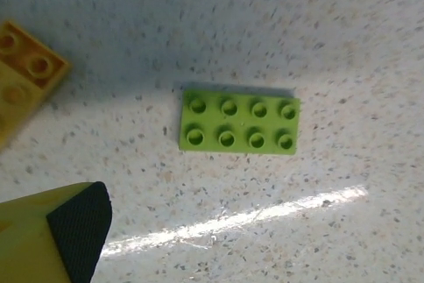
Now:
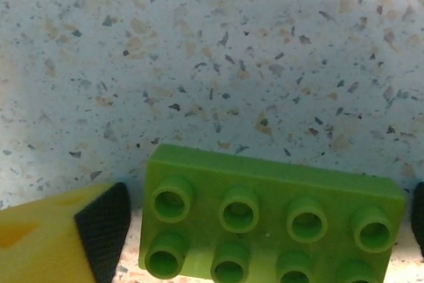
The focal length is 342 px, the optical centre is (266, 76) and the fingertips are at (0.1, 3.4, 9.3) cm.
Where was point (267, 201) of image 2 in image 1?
[242, 103]
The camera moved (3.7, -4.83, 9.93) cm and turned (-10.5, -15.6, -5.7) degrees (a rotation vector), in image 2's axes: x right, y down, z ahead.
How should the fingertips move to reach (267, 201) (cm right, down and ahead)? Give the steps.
In image 1: (242, 103)
Lens distortion: small
Without the rotation = (242, 103) rotated by (10.5, 15.6, 5.7) degrees = (337, 42)
Parallax in y = 42 − 201 = -159 px
Pixels from centre = 42 − 76 = -34 px
Depth = (focal length × move down − pixels from centre × move ahead) ÷ parallax = (342 × (-4.83) − (-34) × 9.93) ÷ (-159) = (-1651.86 − (-337.62)) ÷ (-159) = -1314.24 ÷ (-159) = 8.3 cm
Right of the camera = (x − centre x) × depth ÷ focal length = (267 − 266) × 8.3 ÷ 342 = 0.0 cm
Down from the camera = (y − centre y) × depth ÷ focal length = (201 − 76) × 8.3 ÷ 342 = 3.0 cm
Offset = (right, down, depth) − fingertips = (0.0, 3.0, 8.3) − (0.1, 3.4, 9.3) = (-0.1, -0.4, -1.0) cm
Would closing now pinch that exact spot? yes
